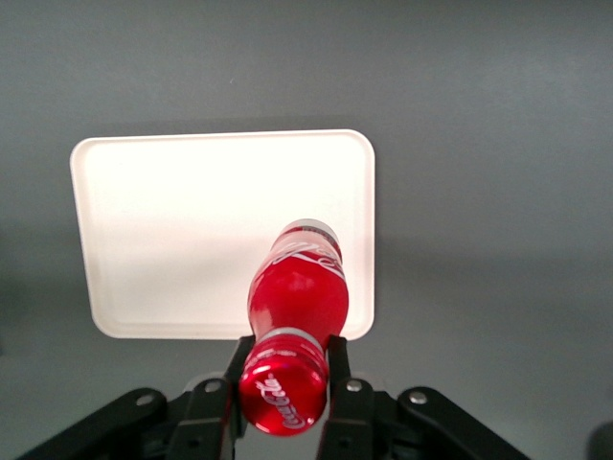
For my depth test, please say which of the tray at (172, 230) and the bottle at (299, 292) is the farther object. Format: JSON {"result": "tray"}
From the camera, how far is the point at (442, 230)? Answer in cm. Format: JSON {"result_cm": 46.1}
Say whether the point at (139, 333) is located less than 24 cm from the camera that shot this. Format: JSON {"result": false}
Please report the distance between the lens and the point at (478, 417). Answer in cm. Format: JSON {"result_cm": 50.4}
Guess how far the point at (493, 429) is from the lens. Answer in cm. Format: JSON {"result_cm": 50.6}
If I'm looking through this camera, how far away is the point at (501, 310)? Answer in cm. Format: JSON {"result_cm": 47.6}
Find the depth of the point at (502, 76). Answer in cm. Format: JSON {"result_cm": 42.5}
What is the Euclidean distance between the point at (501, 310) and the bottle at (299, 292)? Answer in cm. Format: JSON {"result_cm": 40.2}
